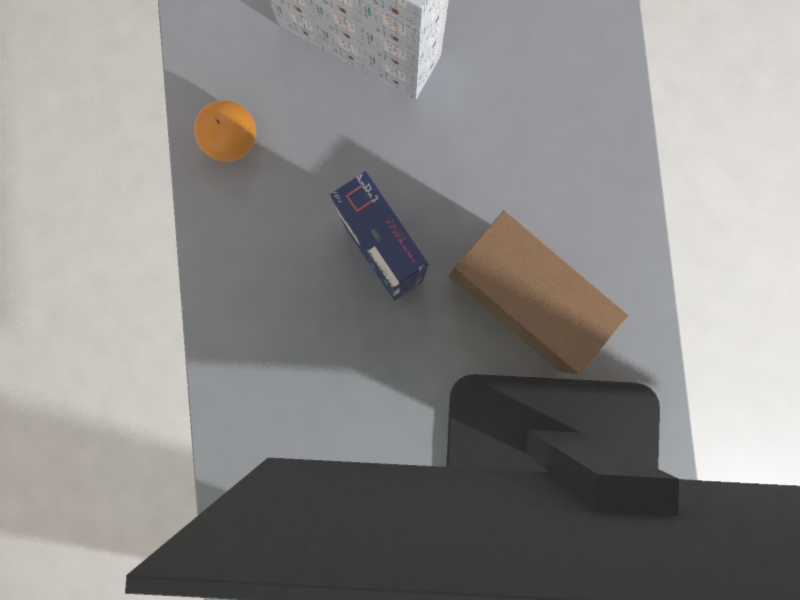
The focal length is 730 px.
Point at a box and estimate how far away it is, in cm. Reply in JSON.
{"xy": [380, 235], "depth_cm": 61.5}
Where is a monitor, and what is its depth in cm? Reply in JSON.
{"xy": [494, 516], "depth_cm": 47.1}
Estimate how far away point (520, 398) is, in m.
0.767
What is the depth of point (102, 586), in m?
1.669
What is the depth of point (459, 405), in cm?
76.6
